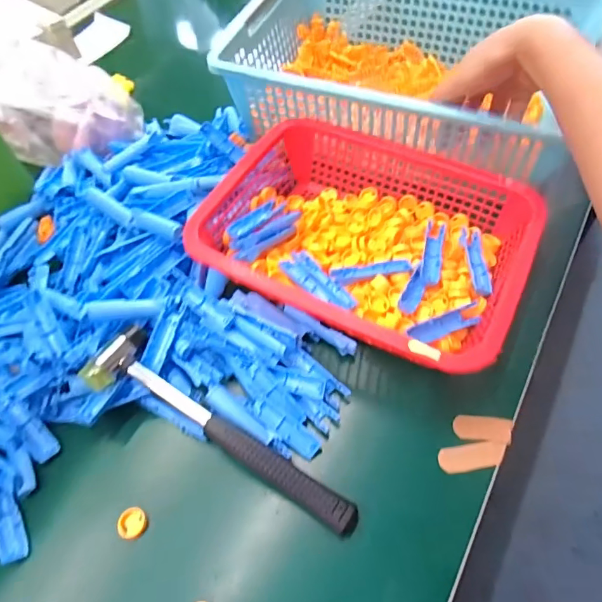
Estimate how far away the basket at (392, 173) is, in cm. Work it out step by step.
Opposite edges: (200, 203), (517, 309)
Real size ≈ 31.6 cm
Size in the image = √((517 − 200)² + (309 − 203)²) = 334 px
Focal length ≈ 460 px
Depth = focal length × real size ÷ size in the image = 460 × 31.6 ÷ 334 = 43.5 cm
